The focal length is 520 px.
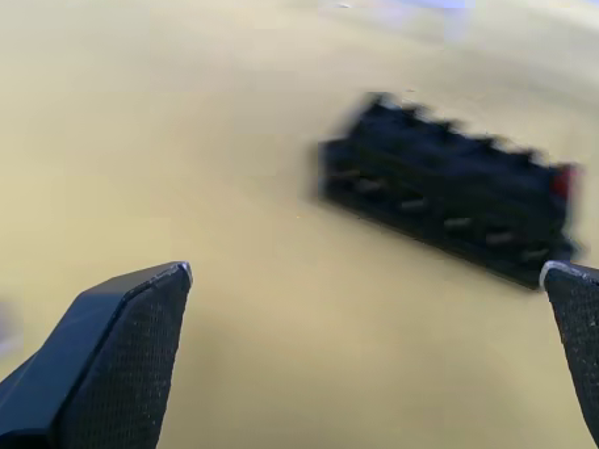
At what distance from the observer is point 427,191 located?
192 mm

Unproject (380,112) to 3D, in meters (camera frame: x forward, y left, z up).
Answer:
(0.214, -0.033, 0.046)

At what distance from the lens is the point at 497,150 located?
0.203 m

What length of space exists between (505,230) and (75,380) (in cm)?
16.1

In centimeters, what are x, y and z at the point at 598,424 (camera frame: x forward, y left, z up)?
(8.2, -4.9, -3.3)

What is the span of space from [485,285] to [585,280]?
108 millimetres

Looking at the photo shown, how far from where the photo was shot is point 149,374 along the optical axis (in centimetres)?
8.0

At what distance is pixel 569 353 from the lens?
93mm

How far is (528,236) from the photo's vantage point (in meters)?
0.182

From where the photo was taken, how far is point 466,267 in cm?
19.8

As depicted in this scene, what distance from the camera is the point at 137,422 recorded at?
7.5cm

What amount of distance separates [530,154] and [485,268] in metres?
0.052

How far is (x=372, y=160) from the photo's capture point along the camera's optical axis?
19.6 centimetres

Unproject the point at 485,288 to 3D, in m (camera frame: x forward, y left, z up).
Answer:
(0.190, -0.069, -0.024)

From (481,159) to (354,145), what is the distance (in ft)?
0.165

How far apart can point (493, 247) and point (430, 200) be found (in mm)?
29

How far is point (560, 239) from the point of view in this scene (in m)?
0.180
